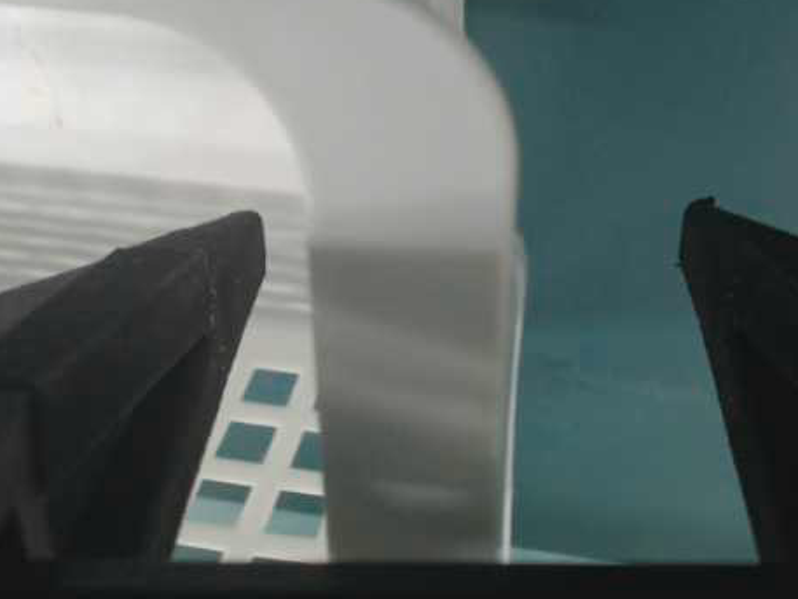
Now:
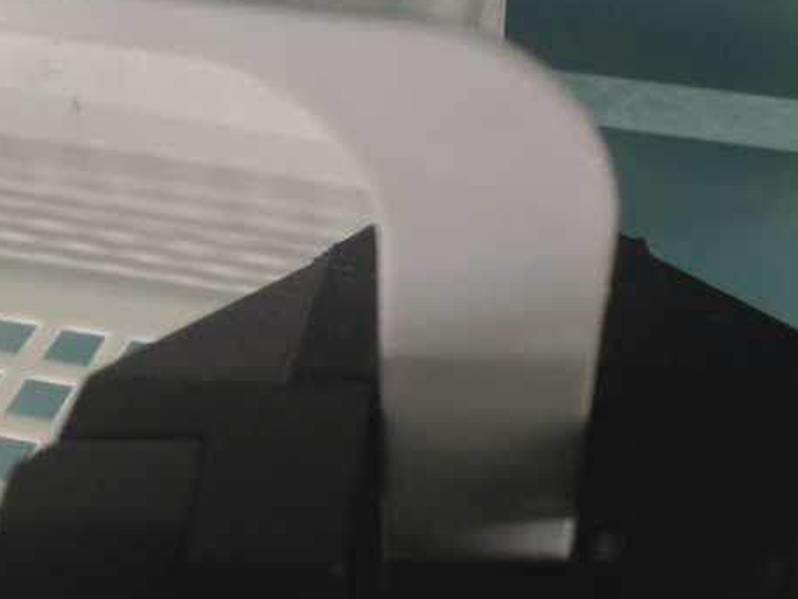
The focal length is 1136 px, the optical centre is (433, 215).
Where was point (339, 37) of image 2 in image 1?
moved
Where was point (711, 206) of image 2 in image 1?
out of view
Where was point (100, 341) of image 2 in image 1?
out of view
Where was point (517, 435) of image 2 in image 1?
out of view
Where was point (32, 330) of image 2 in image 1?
out of view
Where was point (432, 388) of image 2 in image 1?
out of view
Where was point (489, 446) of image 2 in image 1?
out of view
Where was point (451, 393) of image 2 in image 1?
out of view
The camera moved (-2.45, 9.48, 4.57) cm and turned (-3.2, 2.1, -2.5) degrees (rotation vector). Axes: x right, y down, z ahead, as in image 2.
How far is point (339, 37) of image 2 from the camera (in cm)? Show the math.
In image 1: it moved, so can't triangulate
Depth ≈ 8.5 cm
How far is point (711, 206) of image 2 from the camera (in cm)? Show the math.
In image 1: out of view, so can't triangulate
Depth ≈ 24.3 cm
